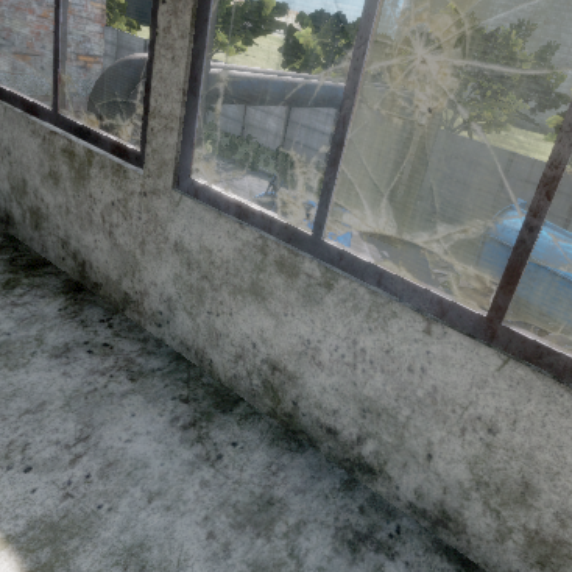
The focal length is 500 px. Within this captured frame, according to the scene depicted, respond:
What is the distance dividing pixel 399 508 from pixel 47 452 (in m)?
1.32

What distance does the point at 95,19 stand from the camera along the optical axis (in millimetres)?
8271

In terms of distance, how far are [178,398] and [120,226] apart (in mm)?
927

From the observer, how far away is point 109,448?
2.02 m

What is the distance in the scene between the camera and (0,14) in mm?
7264

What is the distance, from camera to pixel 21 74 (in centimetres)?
785

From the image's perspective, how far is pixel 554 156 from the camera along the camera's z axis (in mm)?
1316

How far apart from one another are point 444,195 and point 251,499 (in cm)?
2150

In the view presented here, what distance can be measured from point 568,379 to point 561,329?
289 inches

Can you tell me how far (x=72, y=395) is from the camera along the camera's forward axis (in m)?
2.23

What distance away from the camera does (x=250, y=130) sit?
89.8 ft

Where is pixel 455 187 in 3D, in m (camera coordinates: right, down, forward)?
(7.56, -4.39, 21.12)

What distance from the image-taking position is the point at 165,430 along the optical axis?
214 centimetres

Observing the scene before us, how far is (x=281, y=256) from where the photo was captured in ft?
6.58

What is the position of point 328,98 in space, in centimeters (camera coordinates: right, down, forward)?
(95, -414, 1057)

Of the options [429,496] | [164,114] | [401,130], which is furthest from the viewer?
[401,130]

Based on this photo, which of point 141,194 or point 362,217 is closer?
point 141,194

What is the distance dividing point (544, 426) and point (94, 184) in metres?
2.33

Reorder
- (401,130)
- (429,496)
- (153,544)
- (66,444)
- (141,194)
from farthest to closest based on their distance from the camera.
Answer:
(401,130) > (141,194) > (66,444) > (429,496) > (153,544)

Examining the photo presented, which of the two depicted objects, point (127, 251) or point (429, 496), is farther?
point (127, 251)

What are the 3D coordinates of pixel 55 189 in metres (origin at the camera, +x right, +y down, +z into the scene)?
(-1.28, -0.56, 2.90)

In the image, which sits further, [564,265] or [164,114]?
[564,265]

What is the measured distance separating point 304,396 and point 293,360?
158 mm
